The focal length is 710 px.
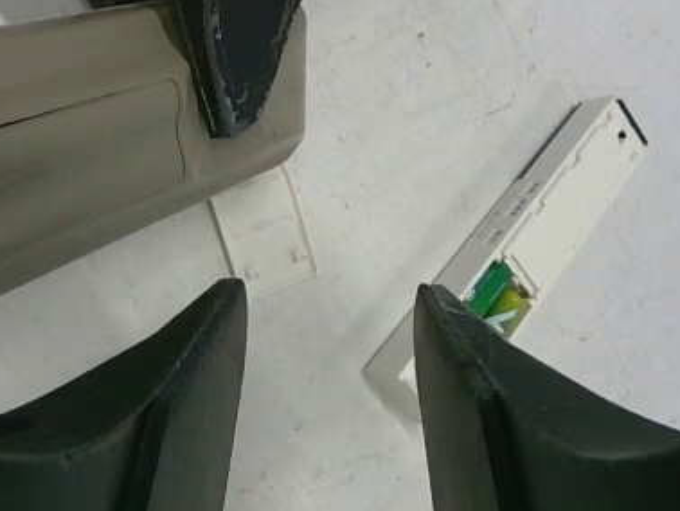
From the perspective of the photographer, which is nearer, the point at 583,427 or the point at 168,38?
the point at 583,427

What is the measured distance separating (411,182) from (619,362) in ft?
0.433

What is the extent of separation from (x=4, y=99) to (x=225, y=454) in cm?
7.3

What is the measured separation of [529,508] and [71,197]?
0.332 feet

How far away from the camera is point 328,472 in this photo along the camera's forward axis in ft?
0.788

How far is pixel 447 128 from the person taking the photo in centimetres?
26.7

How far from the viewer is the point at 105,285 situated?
0.205 m

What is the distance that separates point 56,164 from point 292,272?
4.40 inches

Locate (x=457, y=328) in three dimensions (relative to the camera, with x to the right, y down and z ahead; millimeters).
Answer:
(19, 12, 114)

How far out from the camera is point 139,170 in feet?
0.477

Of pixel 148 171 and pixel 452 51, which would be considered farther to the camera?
pixel 452 51

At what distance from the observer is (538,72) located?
0.956ft

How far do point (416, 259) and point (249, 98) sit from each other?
0.118 m

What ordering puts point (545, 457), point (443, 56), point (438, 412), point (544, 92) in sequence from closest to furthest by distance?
point (545, 457) < point (438, 412) < point (443, 56) < point (544, 92)

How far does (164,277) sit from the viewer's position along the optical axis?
213mm

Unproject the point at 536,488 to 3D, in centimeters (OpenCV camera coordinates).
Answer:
(1.8, 2.1, 6.5)

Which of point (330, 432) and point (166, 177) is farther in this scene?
point (330, 432)

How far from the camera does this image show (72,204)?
134 mm

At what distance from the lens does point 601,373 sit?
0.305 metres

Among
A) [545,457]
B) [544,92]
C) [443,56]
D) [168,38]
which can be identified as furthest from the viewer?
[544,92]

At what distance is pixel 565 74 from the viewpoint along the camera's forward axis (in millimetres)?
299

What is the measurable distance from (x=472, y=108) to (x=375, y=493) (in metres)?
0.147

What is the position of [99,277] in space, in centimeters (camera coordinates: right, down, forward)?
(-6.9, 0.6, 20.4)
